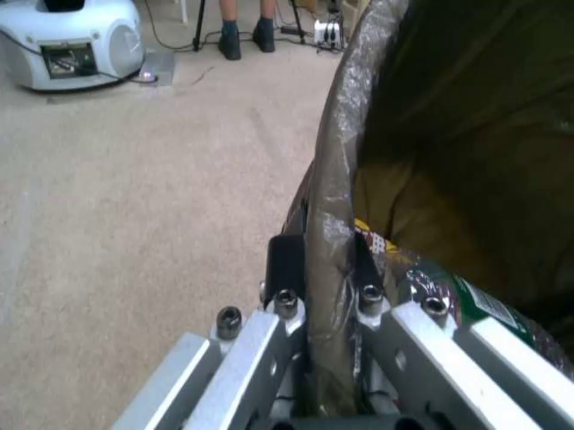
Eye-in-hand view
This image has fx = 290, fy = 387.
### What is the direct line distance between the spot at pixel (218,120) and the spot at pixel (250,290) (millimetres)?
688 millimetres.

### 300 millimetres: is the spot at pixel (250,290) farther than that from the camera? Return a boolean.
True

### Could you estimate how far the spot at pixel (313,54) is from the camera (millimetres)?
1795 millimetres.

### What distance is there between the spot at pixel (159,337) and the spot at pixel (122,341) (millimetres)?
72 millimetres.

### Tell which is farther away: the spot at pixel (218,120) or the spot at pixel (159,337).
The spot at pixel (218,120).

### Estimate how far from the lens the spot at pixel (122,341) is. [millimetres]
593 millimetres.

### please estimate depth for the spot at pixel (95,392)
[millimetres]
532 millimetres.

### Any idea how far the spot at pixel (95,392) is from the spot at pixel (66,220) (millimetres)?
427 millimetres.

